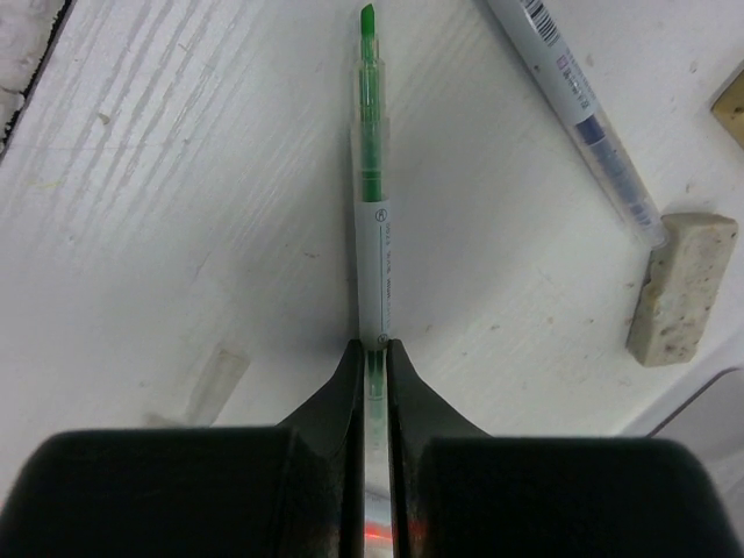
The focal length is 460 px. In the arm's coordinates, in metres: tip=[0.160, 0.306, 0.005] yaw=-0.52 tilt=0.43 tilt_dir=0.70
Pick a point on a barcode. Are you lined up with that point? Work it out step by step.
Barcode: at (541, 18)
Where the gripper would land: (376, 338)
Gap right in the picture ≈ 0.041 m
Gap up in the picture ≈ 0.091 m
Picture right, in the arm's axes = (cos(yaw), sin(yaw)) = (cos(-0.52), sin(-0.52)) = (0.868, -0.497)
Picture up, in the arm's axes = (-sin(yaw), cos(yaw)) = (0.497, 0.868)
Move = gap right * picture right + gap up * picture up = 0.041 * (0.868, -0.497) + 0.091 * (0.497, 0.868) = (0.081, 0.059) m
New position = tip + move = (0.160, 0.306) + (0.081, 0.059) = (0.241, 0.365) m
Distance to move = sqrt(0.081^2 + 0.059^2) = 0.100 m
Lined up (within 0.02 m)? 0.100 >= 0.02, so no
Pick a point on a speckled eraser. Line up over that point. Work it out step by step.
Speckled eraser: at (686, 270)
Where the gripper would land: (376, 338)
Gap right in the picture ≈ 0.099 m
Gap up in the picture ≈ 0.022 m
Picture right, in the arm's axes = (cos(yaw), sin(yaw)) = (cos(-0.52), sin(-0.52)) = (0.868, -0.497)
Picture up, in the arm's axes = (-sin(yaw), cos(yaw)) = (0.497, 0.868)
Move = gap right * picture right + gap up * picture up = 0.099 * (0.868, -0.497) + 0.022 * (0.497, 0.868) = (0.097, -0.030) m
New position = tip + move = (0.160, 0.306) + (0.097, -0.030) = (0.257, 0.276) m
Distance to move = sqrt(0.097^2 + (-0.030)^2) = 0.102 m
Lined up to begin with (within 0.02 m)? 0.102 >= 0.02, so no
